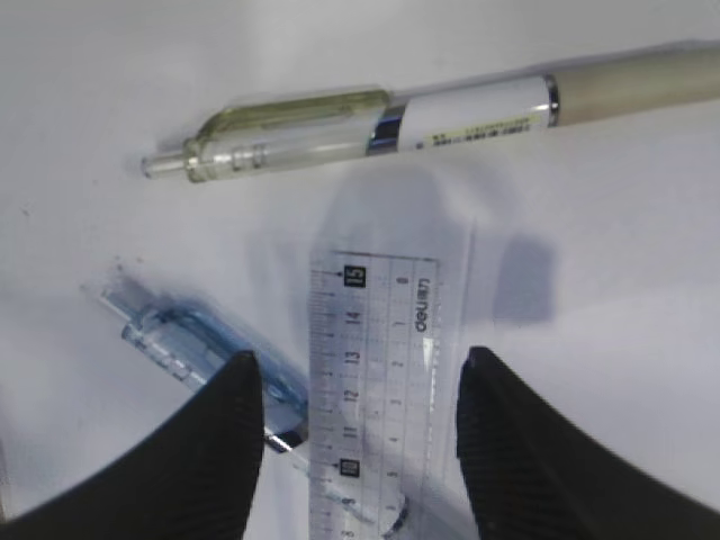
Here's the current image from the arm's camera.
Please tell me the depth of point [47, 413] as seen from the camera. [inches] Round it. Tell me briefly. 6 inches.
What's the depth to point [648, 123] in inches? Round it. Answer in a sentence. The depth is 5 inches.
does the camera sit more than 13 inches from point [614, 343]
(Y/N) N
